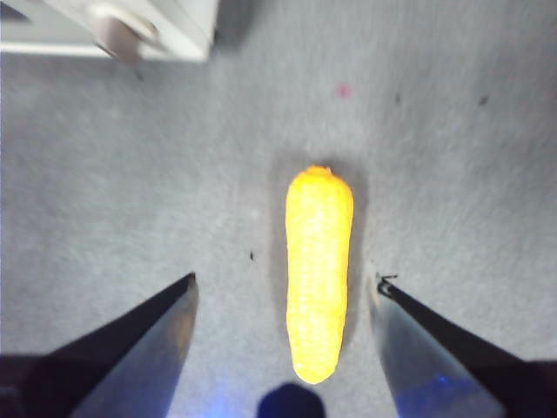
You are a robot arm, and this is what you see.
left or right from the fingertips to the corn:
right
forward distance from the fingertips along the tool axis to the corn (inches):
3.7
